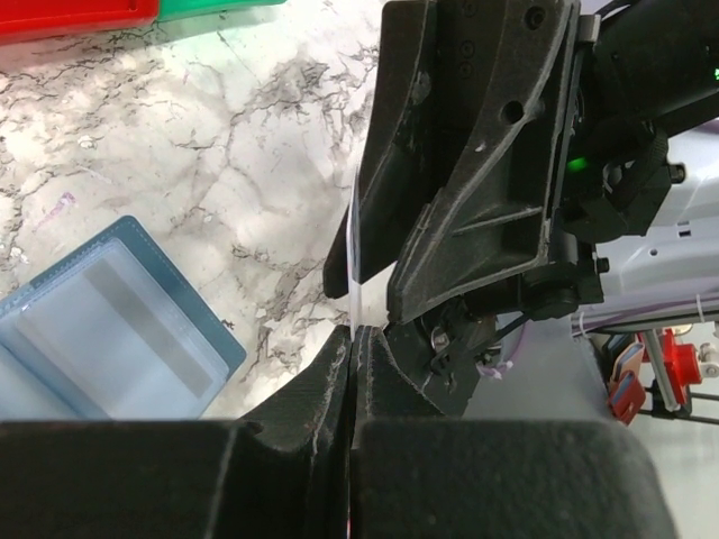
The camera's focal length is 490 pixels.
Operator: Checking: how far is point (328, 157) from my camera right now? A rough figure will do.
Robot: About 0.40 meters
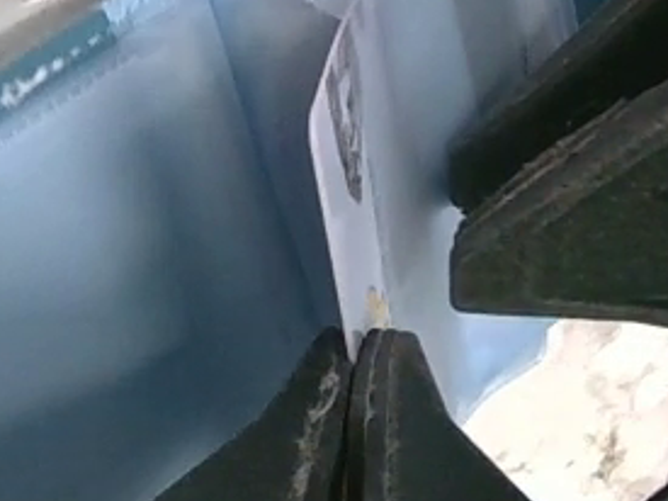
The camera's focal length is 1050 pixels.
Operator: Checking: how far is point (521, 263) from my camera right now? A rough figure will do.
Robot: About 0.16 meters
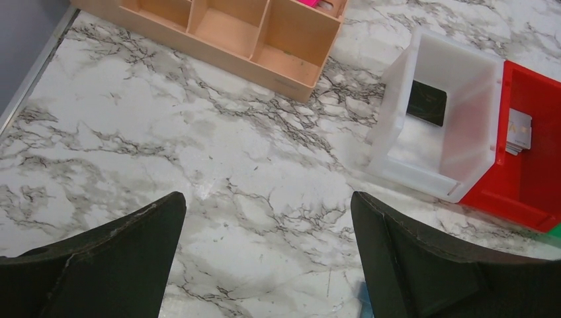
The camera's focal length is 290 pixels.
Operator: Checking: how far is point (490, 237) from my camera right now? A rough figure will do.
Robot: About 0.37 meters
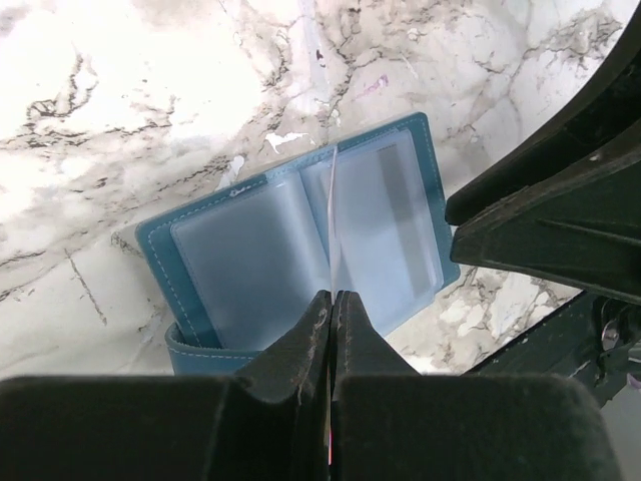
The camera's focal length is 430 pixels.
Operator: Checking: how far is point (580, 300) from my camera right now? A rough figure will do.
Robot: About 0.35 meters
